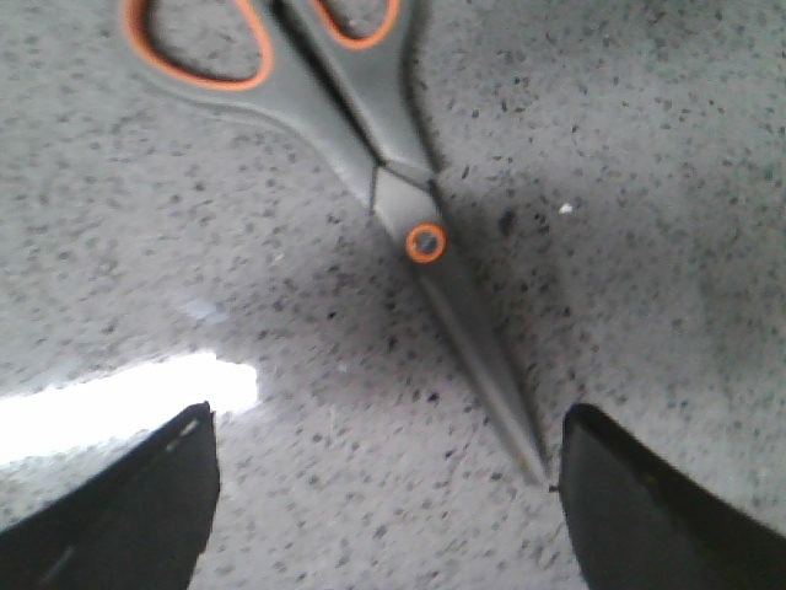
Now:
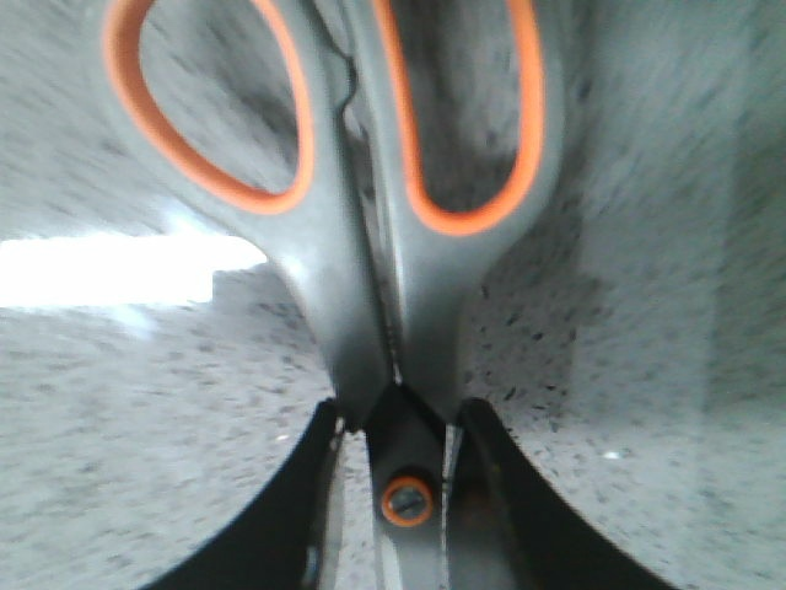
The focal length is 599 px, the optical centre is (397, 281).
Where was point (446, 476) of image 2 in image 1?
moved
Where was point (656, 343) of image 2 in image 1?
[572, 98]
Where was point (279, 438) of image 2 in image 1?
[279, 259]
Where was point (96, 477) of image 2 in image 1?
[122, 334]
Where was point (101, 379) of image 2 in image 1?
[113, 235]
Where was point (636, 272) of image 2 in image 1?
[538, 40]
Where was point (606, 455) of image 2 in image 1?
[561, 210]
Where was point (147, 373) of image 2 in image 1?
[153, 221]
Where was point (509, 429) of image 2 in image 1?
[473, 204]
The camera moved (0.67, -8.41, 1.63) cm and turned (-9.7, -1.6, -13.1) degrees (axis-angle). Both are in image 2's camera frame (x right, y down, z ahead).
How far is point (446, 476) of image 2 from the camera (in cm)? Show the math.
Match in image 1: it moved, so can't triangulate
Depth ≈ 11.7 cm
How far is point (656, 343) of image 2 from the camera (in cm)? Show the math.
Match in image 1: (572, 98)
Lens distortion: small
Corrected for the turn = (572, 98) rotated by (9.7, 1.6, 13.1) degrees = (654, 30)
Parallax in y = 30 - 343 = -313 px
Pixels from centre = 30 - 281 = -251 px
Depth = (focal length * move down - pixels from centre * move ahead) / parallax = (599 * (-8.41) - (-251) * 1.63) / (-313) = (-5037.59 - (-409.13)) / (-313) = -4628.46 / (-313) = 14.8 cm
